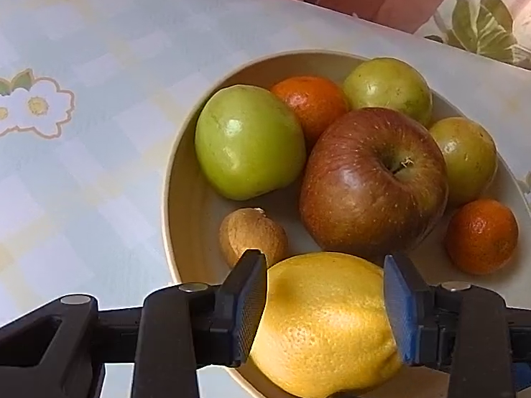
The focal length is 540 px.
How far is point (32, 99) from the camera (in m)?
0.218
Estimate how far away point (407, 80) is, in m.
0.260
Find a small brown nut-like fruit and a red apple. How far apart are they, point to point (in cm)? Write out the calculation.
Small brown nut-like fruit: pixel (246, 228), depth ≈ 20.1 cm
Red apple: pixel (374, 187), depth ≈ 19.9 cm
Offset in the image plane ≈ 5.1 cm
Depth offset = 20.1 − 19.9 = 0.2 cm
Straight-line distance = √(offset in the image plane² + depth offset²) = √(5.1² + 0.2²) = 5.1 cm
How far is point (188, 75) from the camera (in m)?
0.265
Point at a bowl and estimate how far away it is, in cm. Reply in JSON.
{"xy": [195, 209], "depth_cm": 20.5}
